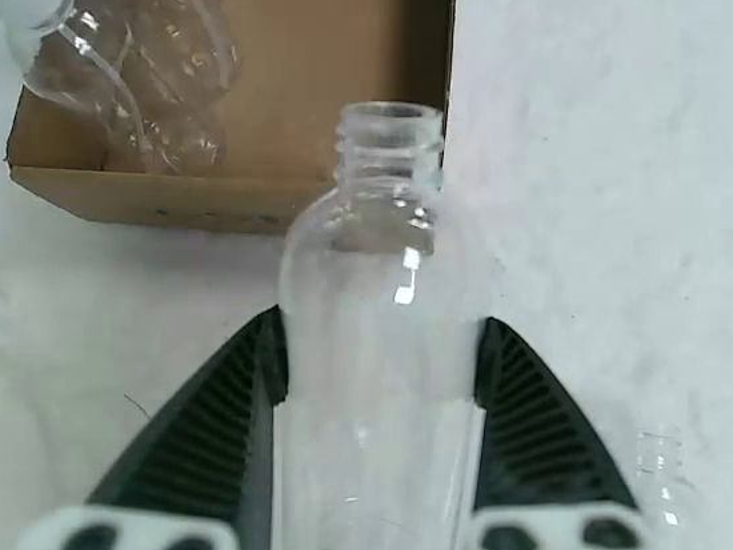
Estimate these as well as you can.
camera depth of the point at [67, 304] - 0.256 m
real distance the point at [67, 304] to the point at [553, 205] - 0.207 m
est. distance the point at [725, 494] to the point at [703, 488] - 0.008 m
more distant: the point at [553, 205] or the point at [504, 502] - The point at [553, 205]
